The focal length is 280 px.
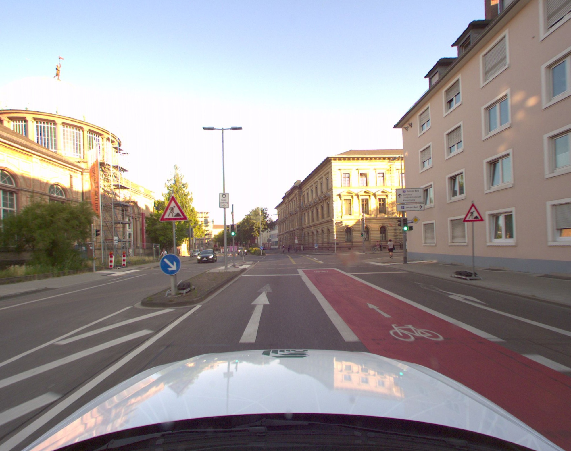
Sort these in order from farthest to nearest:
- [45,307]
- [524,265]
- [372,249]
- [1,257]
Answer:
[372,249] → [1,257] → [524,265] → [45,307]

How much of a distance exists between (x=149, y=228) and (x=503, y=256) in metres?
38.8

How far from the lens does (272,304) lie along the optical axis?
708cm

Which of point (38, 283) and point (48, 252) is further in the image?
point (48, 252)

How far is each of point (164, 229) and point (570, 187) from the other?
39.7 meters

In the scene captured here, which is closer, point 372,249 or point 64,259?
point 64,259

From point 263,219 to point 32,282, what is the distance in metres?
42.5

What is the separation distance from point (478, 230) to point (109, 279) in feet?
69.5

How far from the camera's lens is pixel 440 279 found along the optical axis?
11326 millimetres

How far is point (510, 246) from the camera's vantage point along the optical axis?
13.0 m

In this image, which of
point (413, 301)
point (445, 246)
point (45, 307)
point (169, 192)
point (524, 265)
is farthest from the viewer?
point (169, 192)

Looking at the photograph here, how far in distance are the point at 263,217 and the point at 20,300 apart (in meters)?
47.4

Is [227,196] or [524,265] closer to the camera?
[524,265]

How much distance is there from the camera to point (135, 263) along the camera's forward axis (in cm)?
2754

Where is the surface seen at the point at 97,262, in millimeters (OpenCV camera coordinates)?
(-15728, 3051, 22965)

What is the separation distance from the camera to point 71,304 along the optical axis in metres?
8.17

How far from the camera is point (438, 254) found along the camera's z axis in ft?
61.6

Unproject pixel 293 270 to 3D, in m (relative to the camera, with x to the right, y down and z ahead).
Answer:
(0.49, 2.69, 16.53)

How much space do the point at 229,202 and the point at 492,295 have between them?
1551cm

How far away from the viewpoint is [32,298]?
33.8 ft

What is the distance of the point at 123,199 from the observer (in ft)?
105

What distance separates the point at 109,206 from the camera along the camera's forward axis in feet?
103

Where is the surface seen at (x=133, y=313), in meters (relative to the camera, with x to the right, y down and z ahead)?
(-3.46, 1.99, 6.18)
